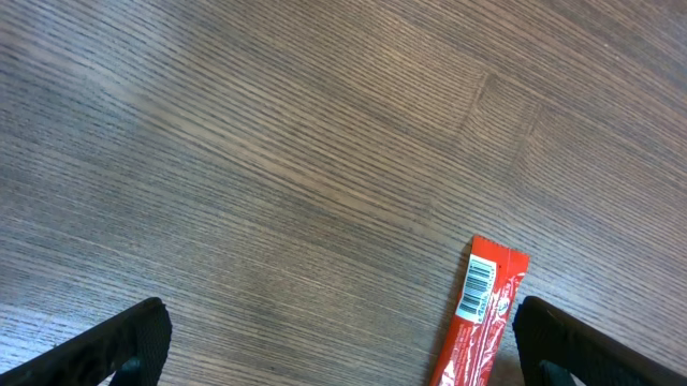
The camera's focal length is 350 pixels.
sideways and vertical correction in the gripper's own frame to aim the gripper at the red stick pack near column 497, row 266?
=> right 8.1 centimetres, then down 4.3 centimetres
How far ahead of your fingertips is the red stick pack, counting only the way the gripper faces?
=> about 7.7 centimetres
